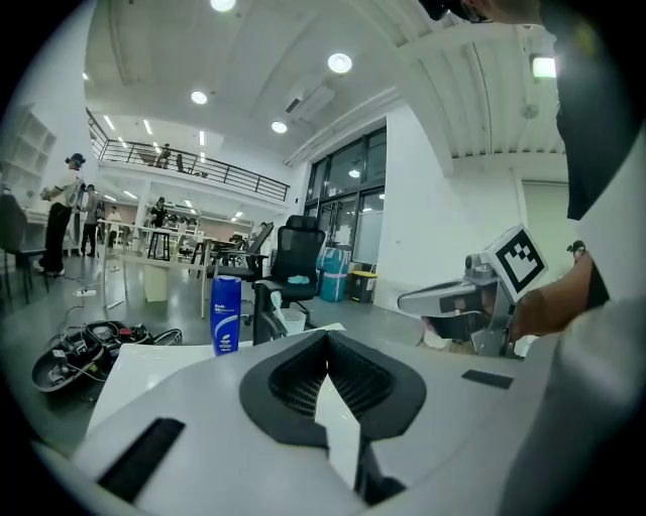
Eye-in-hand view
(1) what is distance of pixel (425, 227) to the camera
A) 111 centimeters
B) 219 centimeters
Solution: B
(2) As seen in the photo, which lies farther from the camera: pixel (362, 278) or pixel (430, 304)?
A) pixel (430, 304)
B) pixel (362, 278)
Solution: B
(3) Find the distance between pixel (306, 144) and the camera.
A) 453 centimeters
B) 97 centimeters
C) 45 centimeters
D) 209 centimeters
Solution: A
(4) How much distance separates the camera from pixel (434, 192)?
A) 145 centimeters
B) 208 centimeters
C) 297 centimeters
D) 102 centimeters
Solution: B
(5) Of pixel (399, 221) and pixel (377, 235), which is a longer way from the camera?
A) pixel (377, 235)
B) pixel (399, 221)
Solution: A
